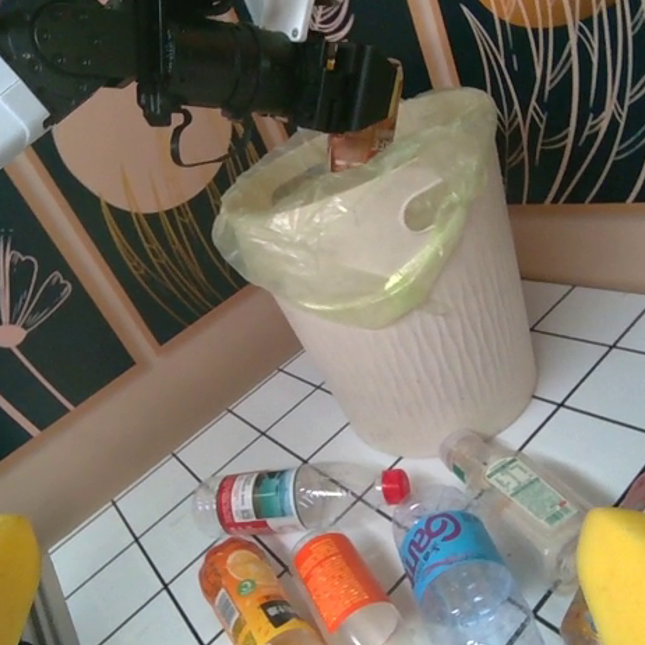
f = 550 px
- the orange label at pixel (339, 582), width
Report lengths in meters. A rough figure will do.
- 0.05 meters
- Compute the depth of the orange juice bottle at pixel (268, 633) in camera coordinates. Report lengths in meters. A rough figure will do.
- 0.40 meters
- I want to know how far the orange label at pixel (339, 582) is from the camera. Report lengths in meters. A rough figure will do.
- 0.42 meters
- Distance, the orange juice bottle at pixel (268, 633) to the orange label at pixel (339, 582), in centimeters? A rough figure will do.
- 6 centimeters
